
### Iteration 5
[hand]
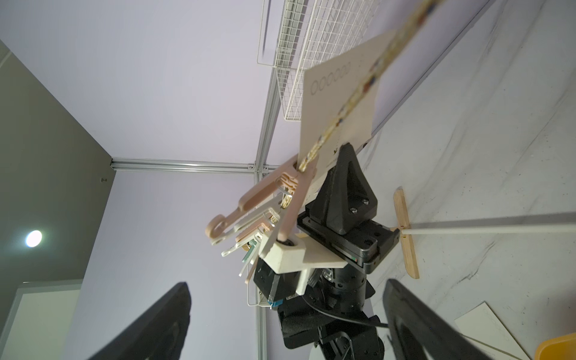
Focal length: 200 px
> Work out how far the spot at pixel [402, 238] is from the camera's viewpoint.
approximately 576 mm
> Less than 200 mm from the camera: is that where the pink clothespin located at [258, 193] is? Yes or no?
yes
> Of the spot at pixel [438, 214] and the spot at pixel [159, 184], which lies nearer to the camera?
the spot at pixel [438, 214]

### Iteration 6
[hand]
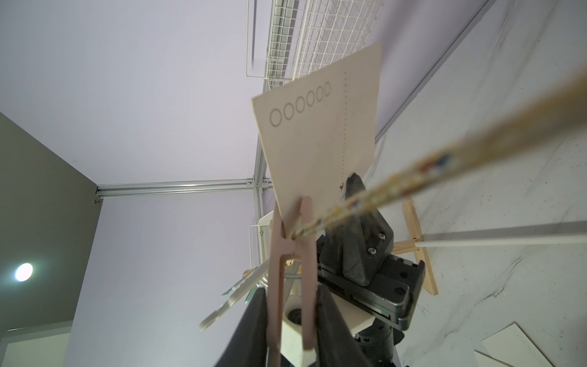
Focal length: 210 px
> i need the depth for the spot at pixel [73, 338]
approximately 562 mm
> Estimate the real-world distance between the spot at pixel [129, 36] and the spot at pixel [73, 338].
approximately 743 mm

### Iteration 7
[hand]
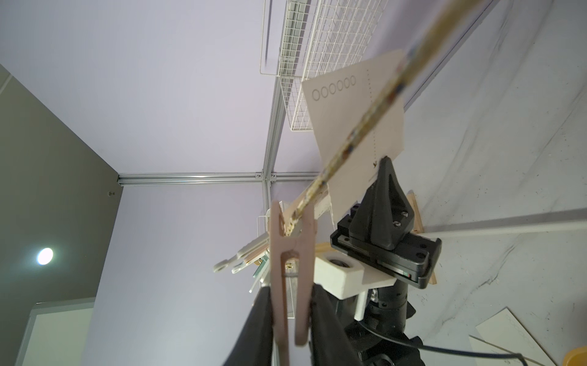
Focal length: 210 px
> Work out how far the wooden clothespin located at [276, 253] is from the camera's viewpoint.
approximately 90 mm
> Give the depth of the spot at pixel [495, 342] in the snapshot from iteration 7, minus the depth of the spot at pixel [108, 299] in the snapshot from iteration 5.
-207 mm
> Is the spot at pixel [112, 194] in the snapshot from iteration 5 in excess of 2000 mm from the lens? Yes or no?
no
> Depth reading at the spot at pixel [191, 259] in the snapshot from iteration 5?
approximately 703 mm
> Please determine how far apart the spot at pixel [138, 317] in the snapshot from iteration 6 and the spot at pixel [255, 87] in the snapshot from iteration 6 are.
approximately 700 mm
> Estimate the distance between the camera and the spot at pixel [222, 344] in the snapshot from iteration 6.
approximately 614 mm
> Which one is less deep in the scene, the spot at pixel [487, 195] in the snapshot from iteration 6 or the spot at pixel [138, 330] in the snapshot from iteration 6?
the spot at pixel [487, 195] in the snapshot from iteration 6
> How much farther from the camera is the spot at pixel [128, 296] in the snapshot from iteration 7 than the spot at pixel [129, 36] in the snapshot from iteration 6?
302 mm
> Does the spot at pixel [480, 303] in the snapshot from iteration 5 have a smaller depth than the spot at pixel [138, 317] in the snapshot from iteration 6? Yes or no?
yes
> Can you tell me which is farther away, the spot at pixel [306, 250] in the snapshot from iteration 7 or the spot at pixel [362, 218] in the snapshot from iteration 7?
the spot at pixel [362, 218] in the snapshot from iteration 7
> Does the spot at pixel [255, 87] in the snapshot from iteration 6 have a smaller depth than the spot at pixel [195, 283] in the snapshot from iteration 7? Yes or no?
yes
